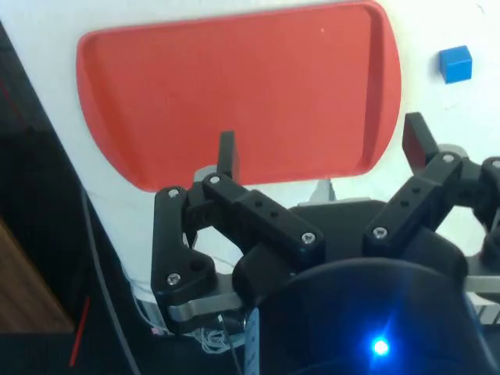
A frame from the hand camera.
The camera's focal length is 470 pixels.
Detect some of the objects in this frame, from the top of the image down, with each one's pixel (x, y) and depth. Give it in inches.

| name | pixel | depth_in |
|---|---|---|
| blue cube | [456, 62] | 21.3 |
| red tray | [304, 92] | 23.8 |

